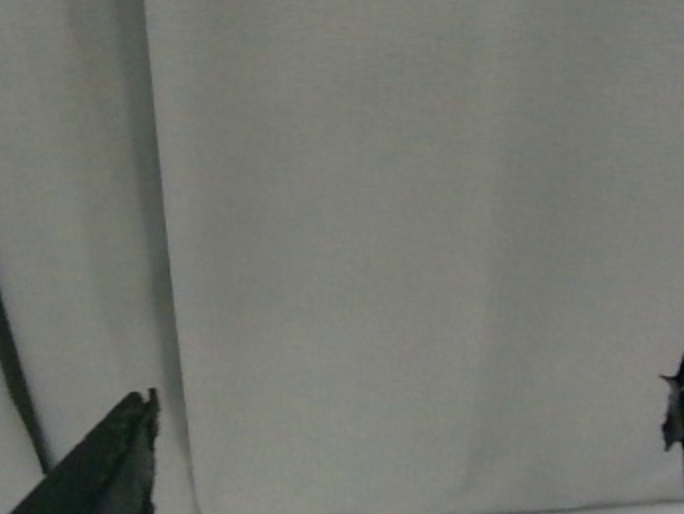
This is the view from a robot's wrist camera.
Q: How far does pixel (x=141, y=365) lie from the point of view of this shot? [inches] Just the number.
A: 12.6
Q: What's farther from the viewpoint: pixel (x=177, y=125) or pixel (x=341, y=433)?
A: pixel (x=341, y=433)
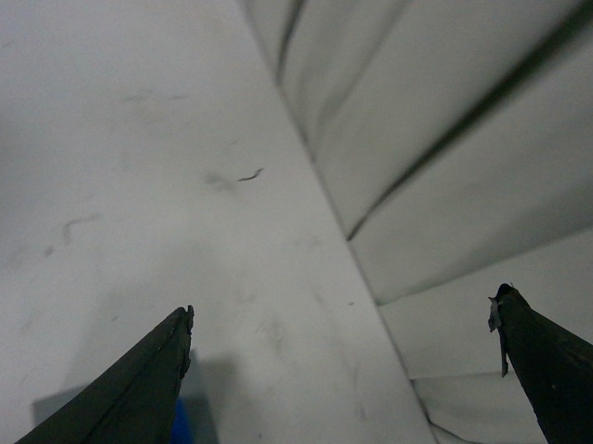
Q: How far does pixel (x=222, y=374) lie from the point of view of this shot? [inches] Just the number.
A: 12.5
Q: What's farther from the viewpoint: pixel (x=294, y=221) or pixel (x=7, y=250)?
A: pixel (x=294, y=221)
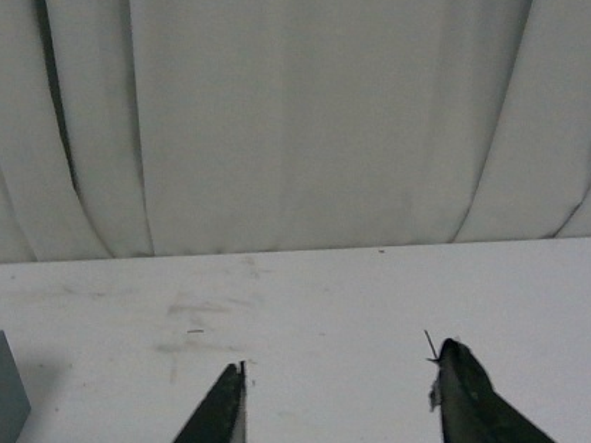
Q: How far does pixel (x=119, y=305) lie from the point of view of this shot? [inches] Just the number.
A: 21.4
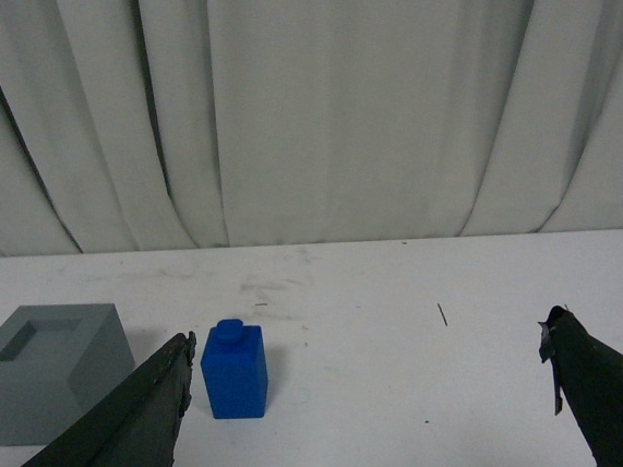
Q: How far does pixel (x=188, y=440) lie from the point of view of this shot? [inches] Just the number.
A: 14.3
